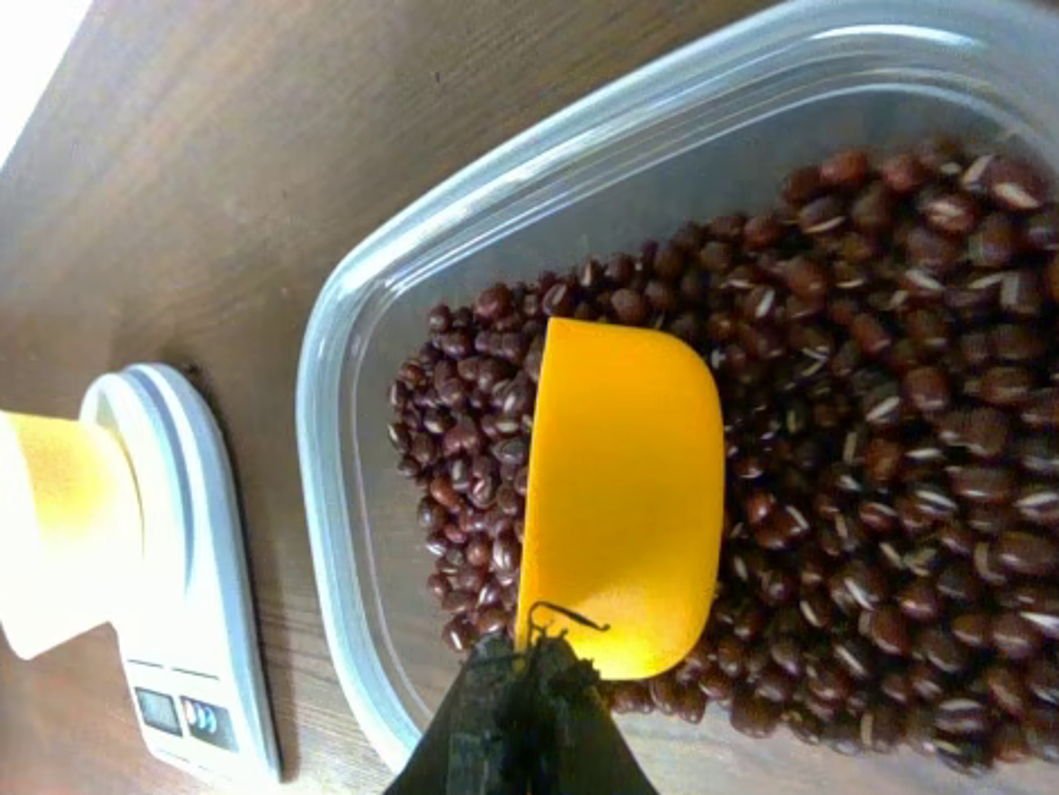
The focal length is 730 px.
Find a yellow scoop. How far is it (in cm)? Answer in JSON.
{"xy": [625, 458], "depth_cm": 11.5}
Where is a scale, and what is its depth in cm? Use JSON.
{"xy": [174, 600], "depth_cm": 35.1}
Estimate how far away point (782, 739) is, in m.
0.17
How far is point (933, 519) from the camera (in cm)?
11.1
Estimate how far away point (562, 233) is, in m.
0.14
